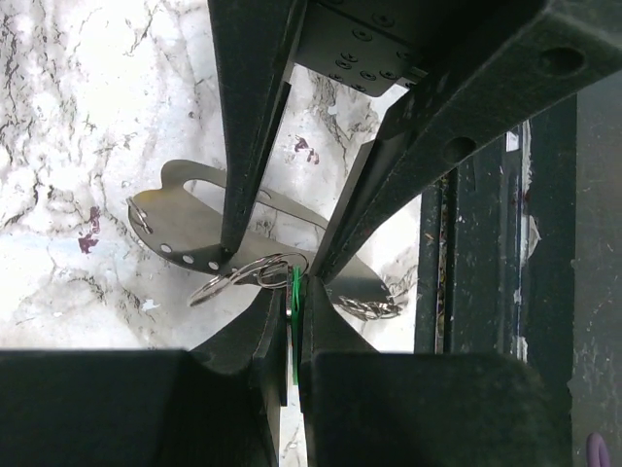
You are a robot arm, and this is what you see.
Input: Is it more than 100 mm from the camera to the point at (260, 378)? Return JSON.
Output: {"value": false}
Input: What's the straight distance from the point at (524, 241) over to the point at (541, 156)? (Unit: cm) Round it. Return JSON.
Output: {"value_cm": 7}
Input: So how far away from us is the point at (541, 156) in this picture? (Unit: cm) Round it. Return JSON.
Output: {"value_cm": 31}
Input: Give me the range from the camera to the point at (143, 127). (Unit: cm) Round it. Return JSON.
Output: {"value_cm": 21}
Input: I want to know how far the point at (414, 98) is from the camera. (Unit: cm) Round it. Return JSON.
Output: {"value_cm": 11}
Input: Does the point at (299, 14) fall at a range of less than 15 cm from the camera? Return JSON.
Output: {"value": true}
